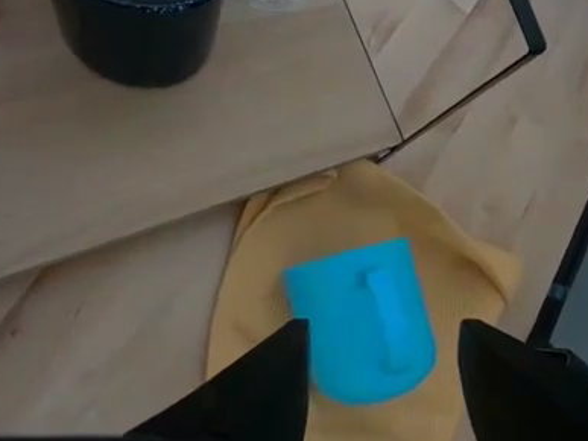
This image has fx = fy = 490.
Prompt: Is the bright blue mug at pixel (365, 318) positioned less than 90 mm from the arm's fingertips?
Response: No.

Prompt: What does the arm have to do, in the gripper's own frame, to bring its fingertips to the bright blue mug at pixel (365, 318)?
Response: Right: 1 mm; down: 72 mm; forward: 156 mm.

